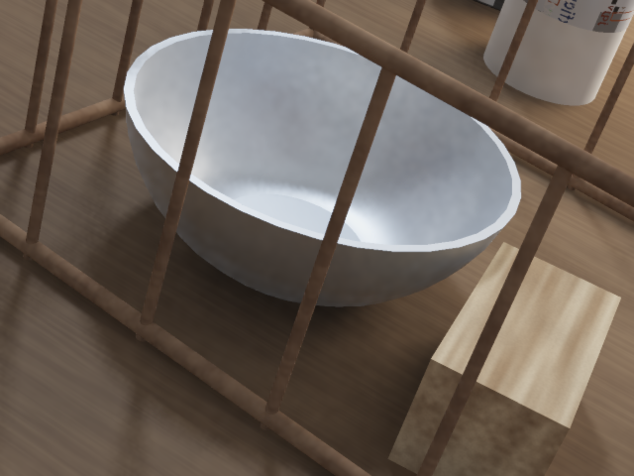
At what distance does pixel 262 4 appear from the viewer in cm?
58.3

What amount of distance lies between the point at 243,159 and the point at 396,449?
0.141 meters

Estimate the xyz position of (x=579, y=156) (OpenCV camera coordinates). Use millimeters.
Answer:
(56, -18, 257)

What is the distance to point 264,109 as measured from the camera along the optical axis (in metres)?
0.444

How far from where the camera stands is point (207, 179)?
1.394 ft

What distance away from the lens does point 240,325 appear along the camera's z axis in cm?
37.4

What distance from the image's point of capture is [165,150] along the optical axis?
410 mm

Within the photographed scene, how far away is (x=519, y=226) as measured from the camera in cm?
47.4

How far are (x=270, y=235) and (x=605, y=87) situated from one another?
1.089 feet

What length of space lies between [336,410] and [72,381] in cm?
7.7

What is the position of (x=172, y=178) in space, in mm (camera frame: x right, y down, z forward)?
(-42, -17, 347)

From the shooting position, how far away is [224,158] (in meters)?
0.434

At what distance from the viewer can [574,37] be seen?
564 mm

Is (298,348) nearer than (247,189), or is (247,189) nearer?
(298,348)

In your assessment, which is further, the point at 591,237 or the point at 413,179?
the point at 591,237

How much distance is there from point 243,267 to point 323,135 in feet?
0.351

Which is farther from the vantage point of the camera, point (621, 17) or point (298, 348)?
point (621, 17)

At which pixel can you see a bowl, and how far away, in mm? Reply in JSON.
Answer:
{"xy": [300, 164], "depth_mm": 446}
